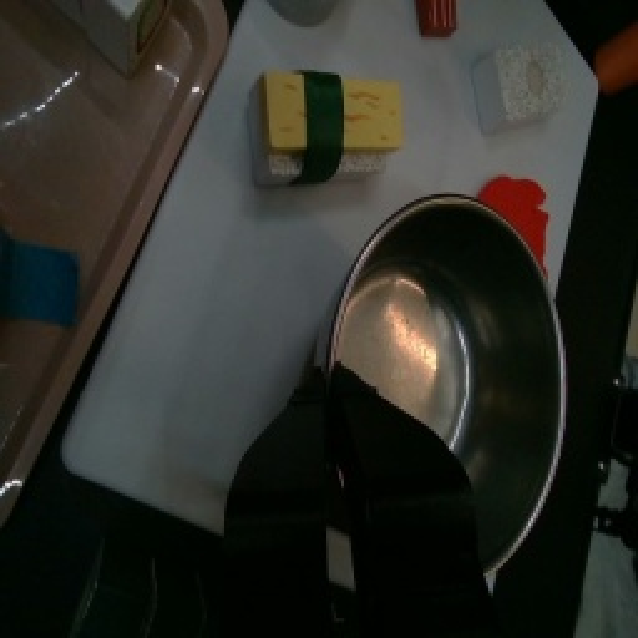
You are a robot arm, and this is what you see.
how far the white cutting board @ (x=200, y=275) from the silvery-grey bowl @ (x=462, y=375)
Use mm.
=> Somewhere around 126 millimeters.
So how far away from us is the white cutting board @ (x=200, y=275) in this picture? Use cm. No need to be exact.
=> I'd estimate 18 centimeters.
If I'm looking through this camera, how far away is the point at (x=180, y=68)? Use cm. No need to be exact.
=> I'd estimate 18 centimeters.
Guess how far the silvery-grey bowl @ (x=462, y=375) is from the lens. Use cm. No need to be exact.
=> 18 centimeters, roughly.
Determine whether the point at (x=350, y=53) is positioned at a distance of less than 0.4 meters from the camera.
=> Yes
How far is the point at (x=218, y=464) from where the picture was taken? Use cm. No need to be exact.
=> Around 18 centimeters.
